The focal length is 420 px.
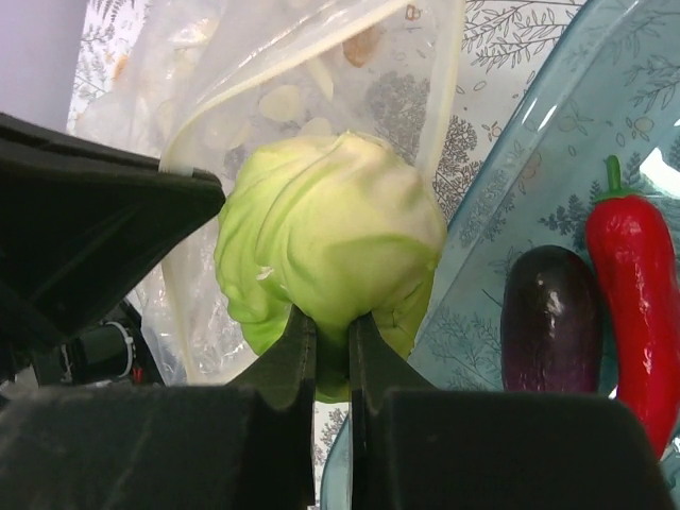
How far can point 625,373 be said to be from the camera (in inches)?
7.09

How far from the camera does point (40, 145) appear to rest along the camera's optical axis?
13.0 centimetres

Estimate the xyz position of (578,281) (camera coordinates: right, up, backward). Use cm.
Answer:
(10.8, -1.0, -18.9)

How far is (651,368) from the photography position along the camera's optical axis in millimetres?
174

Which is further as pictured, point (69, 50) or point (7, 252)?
point (69, 50)

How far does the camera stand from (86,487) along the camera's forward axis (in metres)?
0.029

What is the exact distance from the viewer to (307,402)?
0.212ft

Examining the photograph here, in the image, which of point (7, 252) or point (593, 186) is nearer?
point (7, 252)

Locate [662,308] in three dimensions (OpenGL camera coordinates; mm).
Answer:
(136, -21, -174)

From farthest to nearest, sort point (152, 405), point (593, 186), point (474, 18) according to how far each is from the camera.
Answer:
point (474, 18)
point (593, 186)
point (152, 405)

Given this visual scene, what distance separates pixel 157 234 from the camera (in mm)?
159

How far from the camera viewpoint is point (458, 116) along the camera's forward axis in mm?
251

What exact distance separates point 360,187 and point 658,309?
144 millimetres

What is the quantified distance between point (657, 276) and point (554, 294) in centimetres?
4.0

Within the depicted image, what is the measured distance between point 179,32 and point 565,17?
0.312 m

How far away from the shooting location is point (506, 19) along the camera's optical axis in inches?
9.12

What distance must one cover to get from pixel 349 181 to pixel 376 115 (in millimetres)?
177

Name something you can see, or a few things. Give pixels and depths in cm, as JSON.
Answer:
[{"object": "cabbage", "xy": [329, 222], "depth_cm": 11.8}, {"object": "chilli", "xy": [632, 309], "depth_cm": 17.8}]
